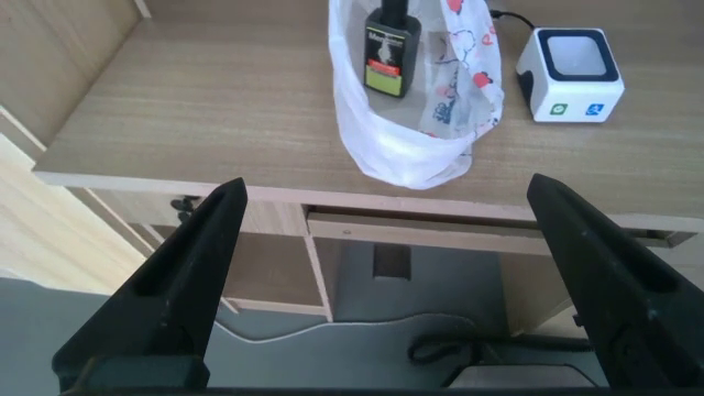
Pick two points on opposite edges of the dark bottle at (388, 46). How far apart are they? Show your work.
Physical span ≈ 6.0 cm
Opposite edges: (365, 42), (415, 51)
Span in pixels = √((415 − 365)² + (51 − 42)²) = 51 px
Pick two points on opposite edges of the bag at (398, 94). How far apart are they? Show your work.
Physical span ≈ 19.5 cm
Opposite edges: (334, 94), (503, 94)
Span in pixels = 503 − 334 = 169 px
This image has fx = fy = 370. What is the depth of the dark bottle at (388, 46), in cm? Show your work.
Distance = focal length × physical span / span in pixels = 370 × 6.0 / 51 = 43.5 cm
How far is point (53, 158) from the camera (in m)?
0.440
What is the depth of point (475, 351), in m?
0.974
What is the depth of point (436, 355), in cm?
97.0
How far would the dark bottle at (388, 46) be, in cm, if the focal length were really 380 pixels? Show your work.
Distance = focal length × physical span / span in pixels = 380 × 6.0 / 51 = 44.7 cm
